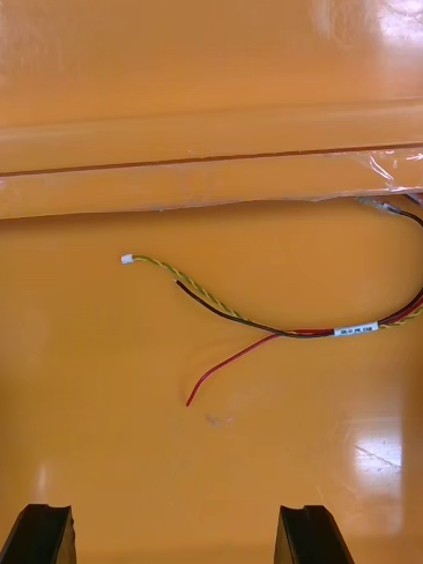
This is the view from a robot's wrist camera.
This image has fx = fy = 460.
What is the true 3D distance from point column 20, row 87 to point column 29, row 347 in millimeters? Digits only. 134
What is the true 3D distance from point column 399, row 149 to point column 377, row 451 in millimeters? Digits only. 193
What is the true 3D distance from point column 177, row 326 to point column 139, row 9 in millimeters? Digits only. 154
